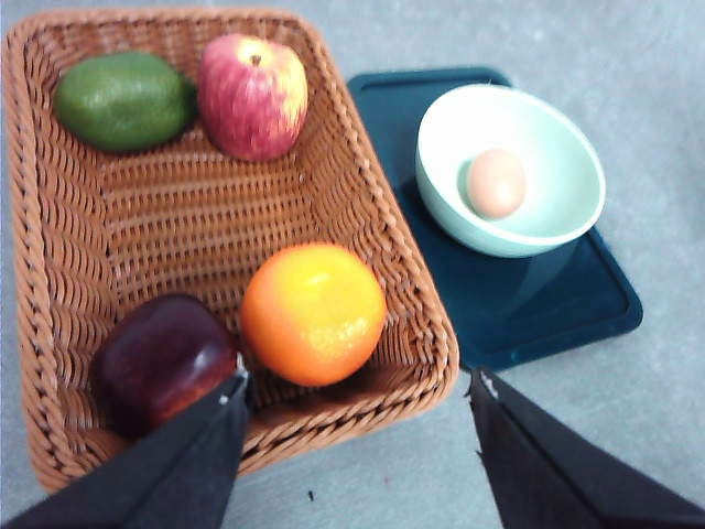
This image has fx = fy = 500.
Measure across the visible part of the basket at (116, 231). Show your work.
Actual size ≈ 19.8 cm
Edges: (14, 254), (402, 218)
Size in the image = √((402 − 14)² + (254 − 218)²) = 390 px
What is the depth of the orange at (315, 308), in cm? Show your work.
Actual size ≈ 7.4 cm
Edges: (281, 376), (345, 249)
Size in the image = √((345 − 281)² + (376 − 249)²) = 142 px
Distance = focal length × actual size / size in the image = 500 × 7.4 / 142 = 26.1 cm
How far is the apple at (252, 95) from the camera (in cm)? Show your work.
Actual size ≈ 7.7 cm
Edges: (252, 38), (252, 160)
Size in the image = 160 − 38 = 122 px
Distance = focal length × actual size / size in the image = 500 × 7.7 / 122 = 31.6 cm
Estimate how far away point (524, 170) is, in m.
0.39
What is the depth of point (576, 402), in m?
0.34
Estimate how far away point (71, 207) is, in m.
0.28
